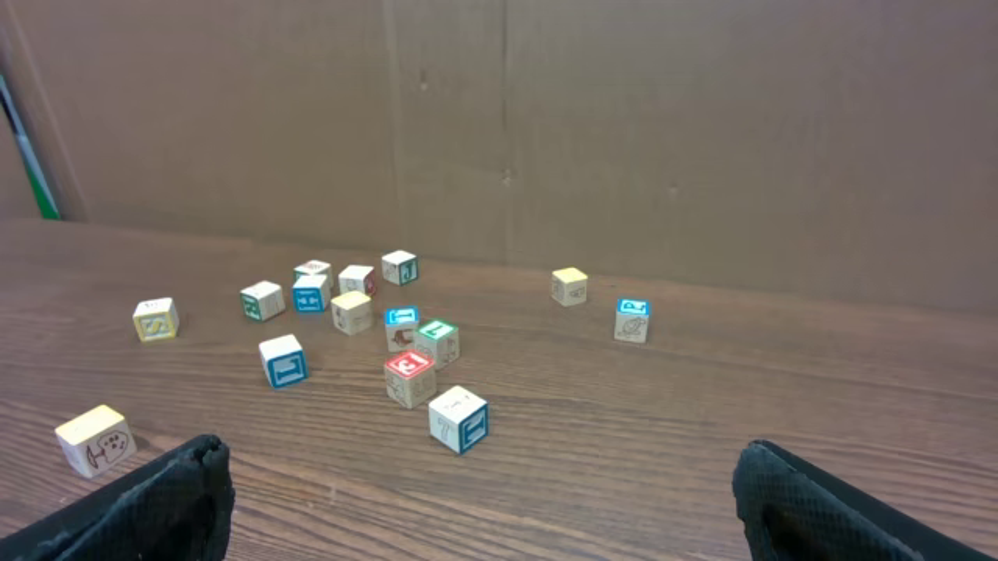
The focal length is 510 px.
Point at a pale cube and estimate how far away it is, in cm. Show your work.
Position in the image: (283, 356)
Edge pixels: (278, 338), (289, 384)
Span in pixels = √((289 - 278)² + (384 - 338)²) = 47 px
True span ≈ 4.0 cm
Distance from the camera = focal length · true span / span in pixels = 510 · 4.0 / 47 = 43.4 cm
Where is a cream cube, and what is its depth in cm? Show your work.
Position in the image: (153, 318)
Edge pixels: (152, 301), (159, 338)
Span in pixels = √((159 - 152)² + (338 - 301)²) = 38 px
True span ≈ 3.7 cm
Distance from the camera = focal length · true span / span in pixels = 510 · 3.7 / 38 = 49.7 cm
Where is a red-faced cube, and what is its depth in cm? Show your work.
Position in the image: (410, 371)
Edge pixels: (407, 351), (413, 407)
Span in pixels = √((413 - 407)² + (407 - 351)²) = 56 px
True span ≈ 4.5 cm
Distance from the camera = focal length · true span / span in pixels = 510 · 4.5 / 56 = 41.0 cm
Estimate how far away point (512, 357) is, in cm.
46.3
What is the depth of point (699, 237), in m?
0.577
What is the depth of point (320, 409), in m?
0.400
